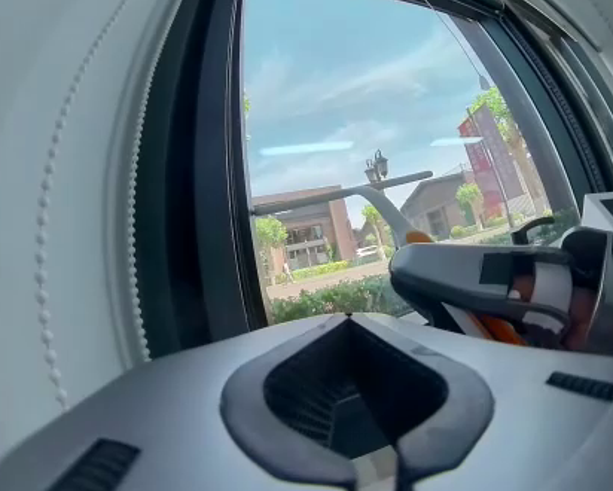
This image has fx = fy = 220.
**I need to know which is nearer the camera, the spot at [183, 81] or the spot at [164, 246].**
The spot at [164, 246] is closest.

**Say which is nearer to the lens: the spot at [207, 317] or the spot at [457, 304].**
The nearer one is the spot at [457, 304].

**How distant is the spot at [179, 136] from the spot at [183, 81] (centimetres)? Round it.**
Around 6 cm.

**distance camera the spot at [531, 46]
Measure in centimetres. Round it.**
Estimated at 29 cm.

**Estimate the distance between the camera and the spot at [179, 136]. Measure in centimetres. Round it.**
The spot at [179, 136] sits about 17 cm away.

